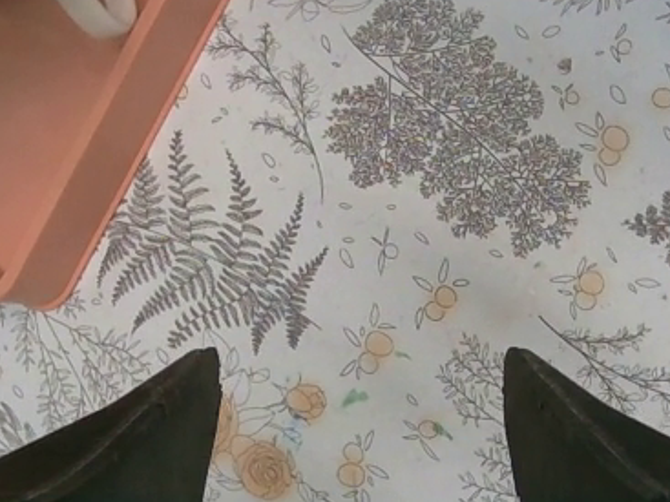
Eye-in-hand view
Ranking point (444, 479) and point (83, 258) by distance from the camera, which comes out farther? Point (83, 258)
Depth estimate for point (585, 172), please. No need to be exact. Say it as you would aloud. Twenty-nine centimetres
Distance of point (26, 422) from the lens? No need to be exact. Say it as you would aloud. Thirty-eight centimetres
